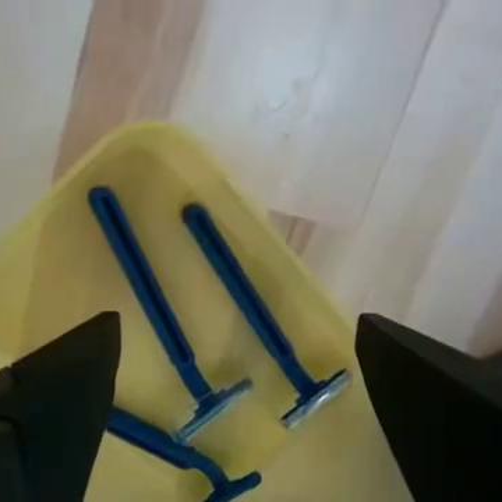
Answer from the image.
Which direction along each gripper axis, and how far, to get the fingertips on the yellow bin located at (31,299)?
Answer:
left: 8.0cm; down: 2.8cm; forward: 7.4cm
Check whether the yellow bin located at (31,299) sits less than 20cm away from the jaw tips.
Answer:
yes
